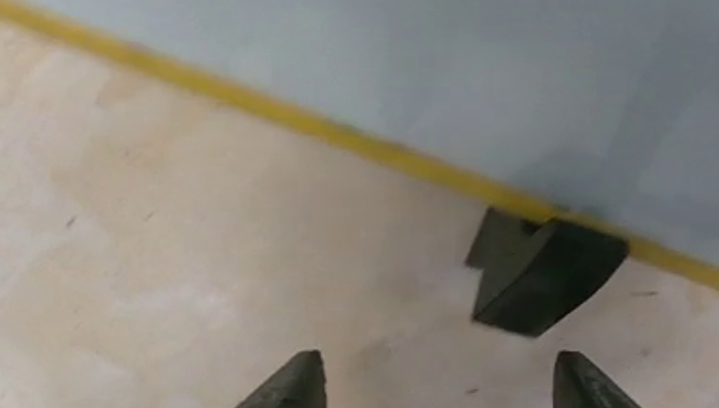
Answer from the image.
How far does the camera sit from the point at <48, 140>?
0.16 metres
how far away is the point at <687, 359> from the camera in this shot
0.17 metres
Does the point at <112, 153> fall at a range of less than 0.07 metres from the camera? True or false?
false
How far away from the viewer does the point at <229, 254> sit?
0.16 metres
